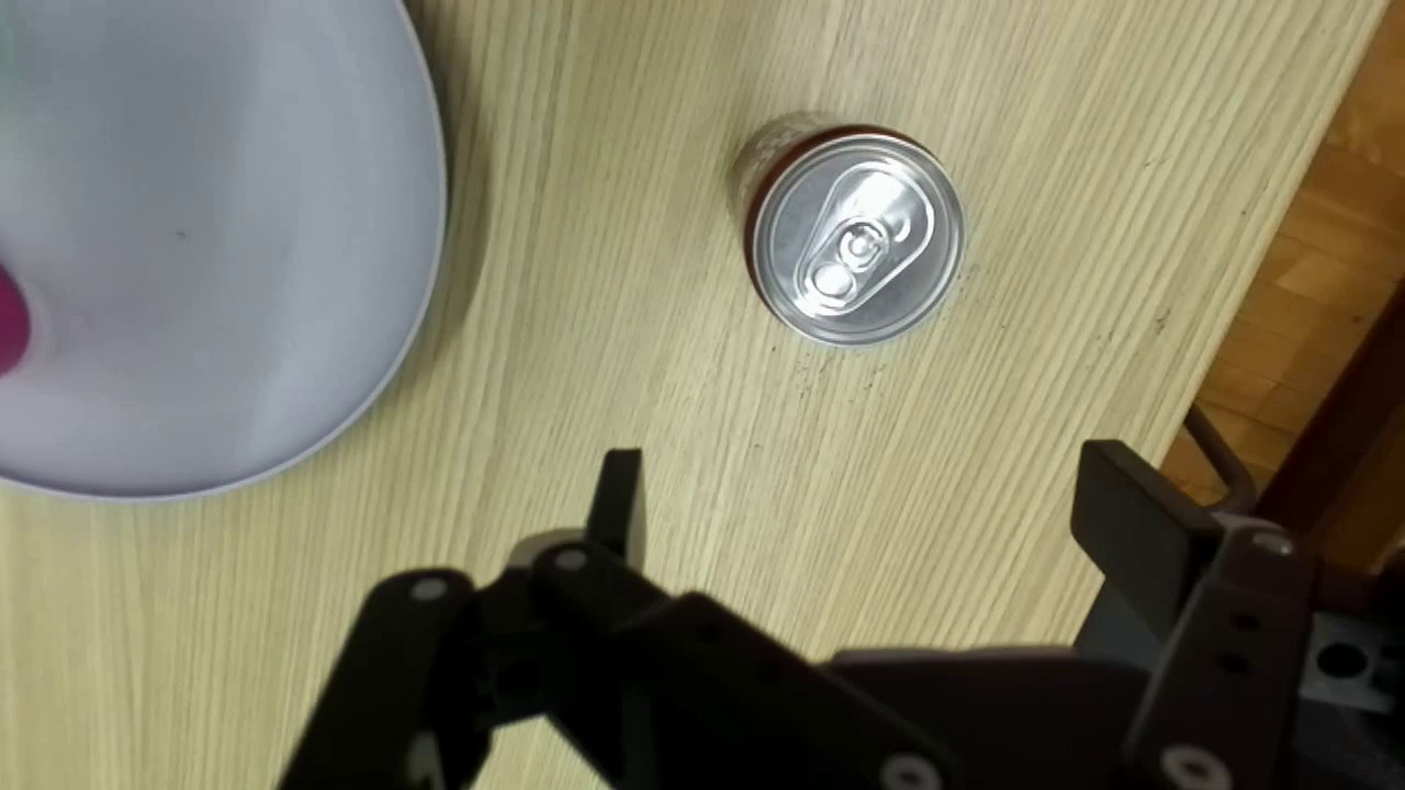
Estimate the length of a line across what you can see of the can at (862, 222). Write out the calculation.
Physical span ≈ 5.5 cm
Opposite edges: (745, 250), (959, 199)
Apparent span = √((959 − 745)² + (250 − 199)²) = 220 px
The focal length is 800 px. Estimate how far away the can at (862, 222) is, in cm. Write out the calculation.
Depth = focal length × physical span / apparent span = 800 × 5.5 / 220 = 20.0 cm
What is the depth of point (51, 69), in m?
0.273
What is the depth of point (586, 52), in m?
0.280
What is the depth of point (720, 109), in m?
0.288
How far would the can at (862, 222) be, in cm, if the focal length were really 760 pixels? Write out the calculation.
Depth = focal length × physical span / apparent span = 760 × 5.5 / 220 = 19.0 cm
